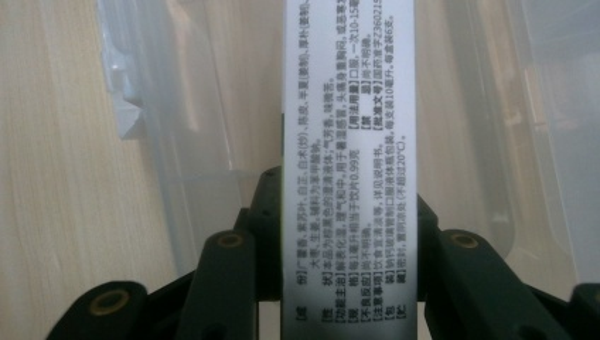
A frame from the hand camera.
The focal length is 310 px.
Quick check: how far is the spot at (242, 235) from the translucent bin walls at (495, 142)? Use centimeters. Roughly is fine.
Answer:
21 cm.
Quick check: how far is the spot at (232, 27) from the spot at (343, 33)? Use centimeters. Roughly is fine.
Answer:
16 cm.
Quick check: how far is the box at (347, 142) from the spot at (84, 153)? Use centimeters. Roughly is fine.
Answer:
20 cm.
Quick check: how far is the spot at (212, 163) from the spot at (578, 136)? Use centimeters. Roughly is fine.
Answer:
25 cm.
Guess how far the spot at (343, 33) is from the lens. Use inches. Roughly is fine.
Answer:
3 in.
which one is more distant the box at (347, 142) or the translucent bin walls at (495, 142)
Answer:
The translucent bin walls.
